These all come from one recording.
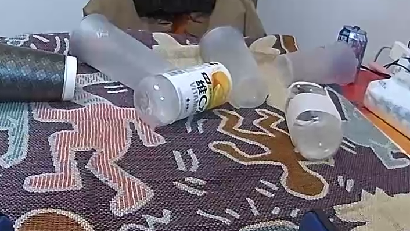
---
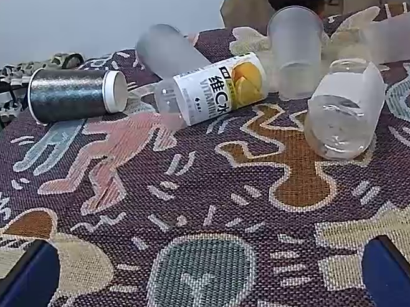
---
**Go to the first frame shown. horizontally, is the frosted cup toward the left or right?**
left

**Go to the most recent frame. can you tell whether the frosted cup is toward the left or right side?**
right

